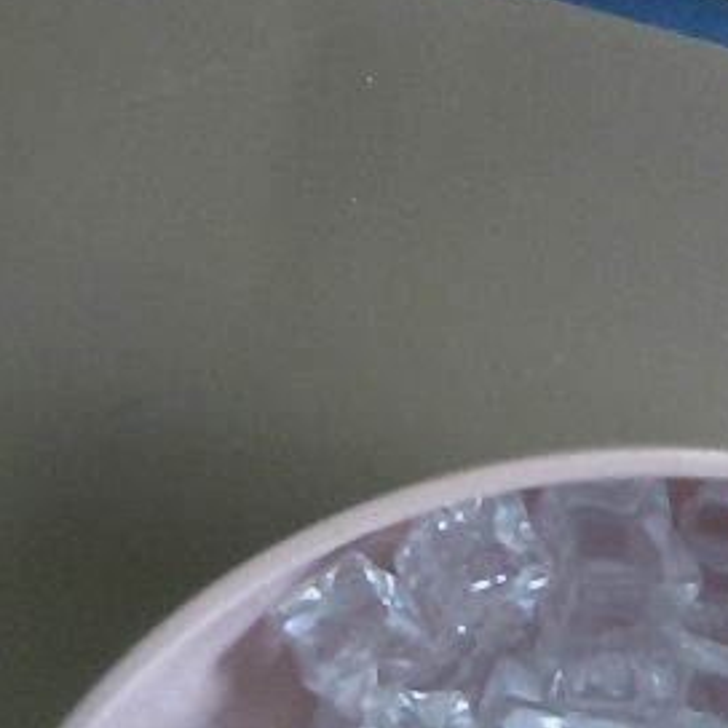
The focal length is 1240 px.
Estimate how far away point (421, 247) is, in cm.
25.5
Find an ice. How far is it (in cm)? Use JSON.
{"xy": [354, 635], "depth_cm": 20.4}
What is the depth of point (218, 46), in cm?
25.4
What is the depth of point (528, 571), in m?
0.202
